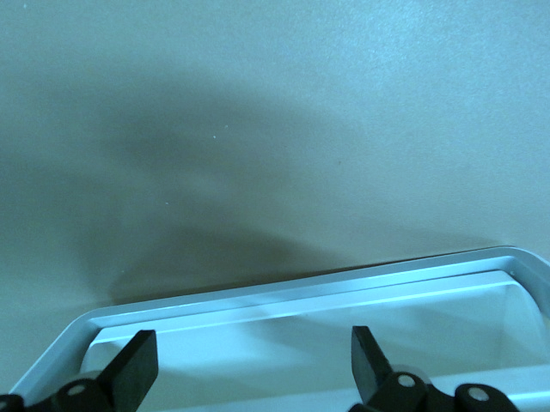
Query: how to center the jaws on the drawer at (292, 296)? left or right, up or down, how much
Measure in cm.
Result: 1.9 cm right, 0.9 cm up
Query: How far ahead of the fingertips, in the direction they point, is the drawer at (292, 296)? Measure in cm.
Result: 3.2 cm
